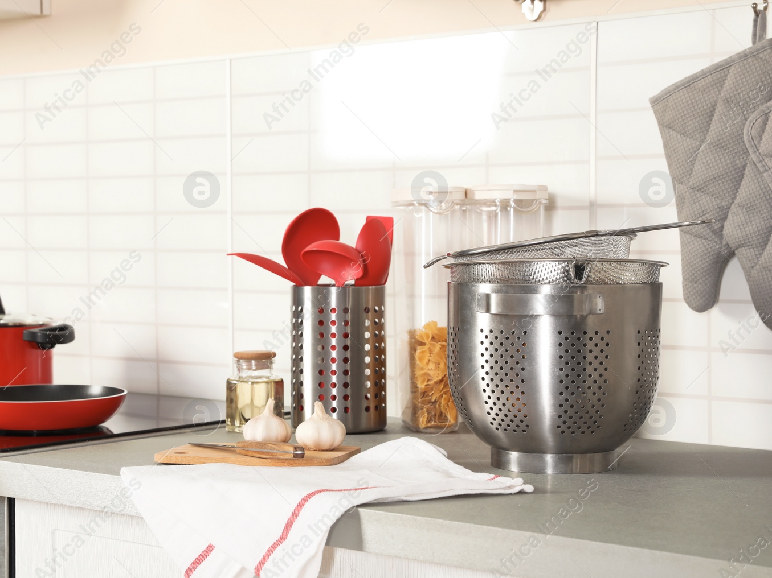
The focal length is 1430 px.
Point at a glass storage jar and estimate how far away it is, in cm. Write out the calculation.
Location: (428, 297)
Edge pixels: (421, 432), (436, 189)
Span in pixels = √((436 - 421)² + (432 - 189)²) = 243 px
Real span ≈ 31.7 cm
Distance = focal length · real span / span in pixels = 1430 · 31.7 / 243 = 186.5 cm
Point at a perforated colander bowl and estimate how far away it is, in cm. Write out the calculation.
Location: (553, 370)
Edge pixels: (449, 368), (657, 371)
Span in pixels = √((657 - 449)² + (371 - 368)²) = 208 px
Real span ≈ 22.4 cm
Distance = focal length · real span / span in pixels = 1430 · 22.4 / 208 = 154.0 cm
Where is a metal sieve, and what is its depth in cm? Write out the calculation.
Location: (566, 244)
Edge pixels: (424, 265), (714, 222)
Span in pixels = √((714 - 424)² + (265 - 222)²) = 293 px
Real span ≈ 32.9 cm
Distance = focal length · real span / span in pixels = 1430 · 32.9 / 293 = 160.6 cm
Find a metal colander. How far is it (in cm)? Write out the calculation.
Location: (557, 272)
Edge pixels: (449, 272), (665, 265)
Span in pixels = √((665 - 449)² + (272 - 265)²) = 216 px
Real span ≈ 23.3 cm
Distance = focal length · real span / span in pixels = 1430 · 23.3 / 216 = 154.3 cm
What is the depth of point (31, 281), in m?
2.365
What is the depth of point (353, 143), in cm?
203.0
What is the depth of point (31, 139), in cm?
235.7
